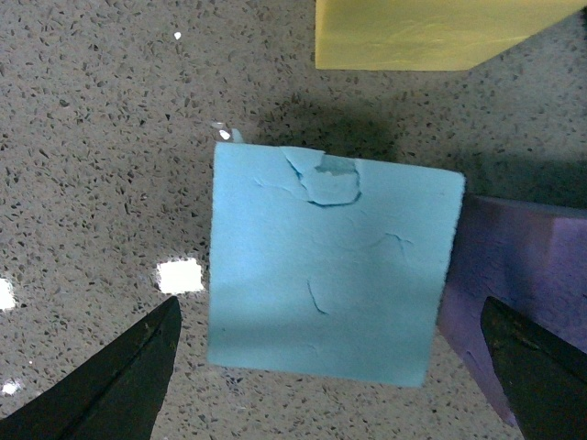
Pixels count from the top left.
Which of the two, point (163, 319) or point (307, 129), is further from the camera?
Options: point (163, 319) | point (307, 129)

point (307, 129)

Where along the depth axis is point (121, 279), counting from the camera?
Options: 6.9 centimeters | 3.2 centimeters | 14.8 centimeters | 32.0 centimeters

14.8 centimeters

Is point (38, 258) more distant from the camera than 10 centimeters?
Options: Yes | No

Yes

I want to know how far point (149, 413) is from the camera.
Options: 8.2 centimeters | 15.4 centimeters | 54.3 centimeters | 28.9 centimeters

8.2 centimeters

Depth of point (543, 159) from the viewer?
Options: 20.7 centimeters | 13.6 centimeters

13.6 centimeters

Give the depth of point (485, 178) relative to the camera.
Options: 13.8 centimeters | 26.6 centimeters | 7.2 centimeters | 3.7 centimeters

13.8 centimeters

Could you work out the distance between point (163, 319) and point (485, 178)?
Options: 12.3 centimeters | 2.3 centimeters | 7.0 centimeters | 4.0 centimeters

12.3 centimeters

